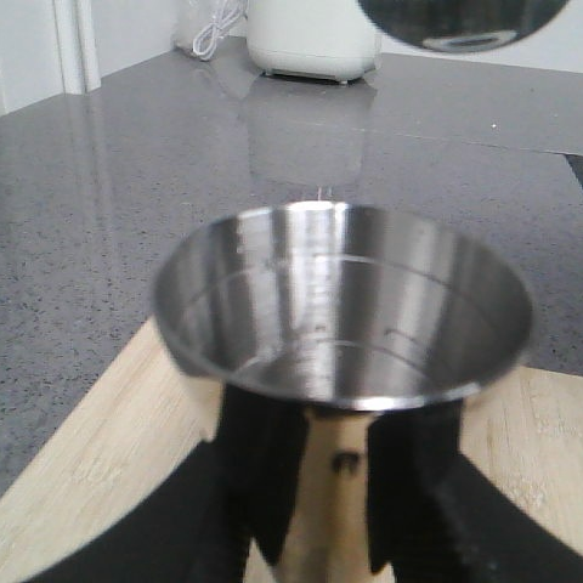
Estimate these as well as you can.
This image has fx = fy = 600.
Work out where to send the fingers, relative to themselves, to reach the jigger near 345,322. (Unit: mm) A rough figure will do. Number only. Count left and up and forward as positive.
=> [-3, +29, -10]
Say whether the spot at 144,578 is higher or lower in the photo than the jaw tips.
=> lower
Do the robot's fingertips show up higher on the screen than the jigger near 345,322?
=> no
